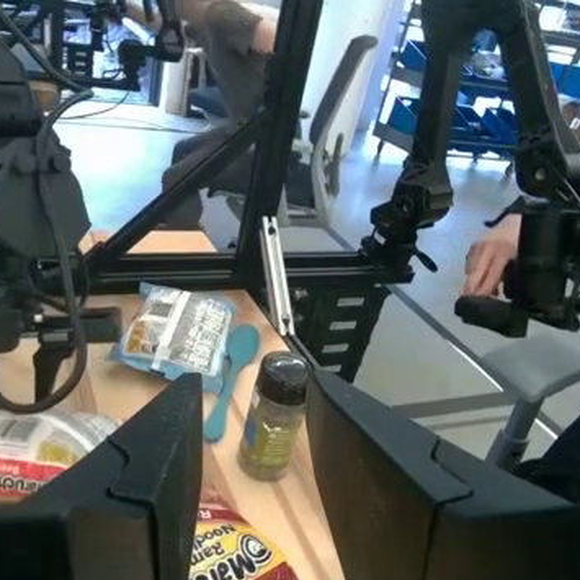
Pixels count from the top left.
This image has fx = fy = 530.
Is the packet near (172, 342) leftward or rightward of the gripper?
[A] right
[B] left
Answer:
B
Is the spice bottle near (273, 414) leftward or rightward of the gripper?
[A] left
[B] right
Answer:
B
Is the red-and-white snack bag near (5, 455) leftward or rightward of the gripper?
[A] left
[B] right
Answer:
A
The red-and-white snack bag near (5, 455) — how far ahead of the fingertips along the approach axis?
[A] 119.6 cm
[B] 65.4 cm
[C] 19.5 cm
[D] 35.7 cm
Answer:
C
